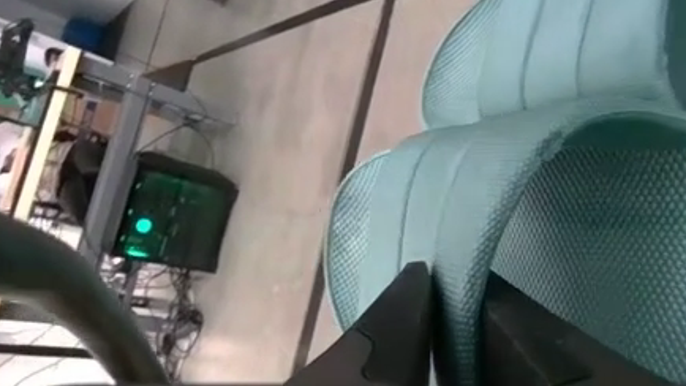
1. Need depth of pixel (296, 116) from the camera. Measure in feet. Tell me briefly.
Around 8.0 feet.
2. Camera distance of pixel (176, 173) in feet? Tell me briefly.
Depth: 8.6 feet.
3. how far away is pixel (375, 24) from the camera in this shot
Measure in feet. Tell me briefly.
Approximately 6.8 feet.
4. Of pixel (539, 141) and pixel (128, 198), which is a longer way from the camera? Tell me briefly.
That's pixel (128, 198).
5. Estimate the camera's range to pixel (37, 94). Measure in feet. Tell me briefly.
About 8.5 feet.
6. Give me the range from the camera to pixel (97, 162). Measure in feet. Tell me briefly.
Close to 8.9 feet.
7. Estimate how far pixel (97, 162) lies from pixel (128, 198) in the physical scene. Measure in feet. Tell me briefly.
Approximately 1.1 feet.
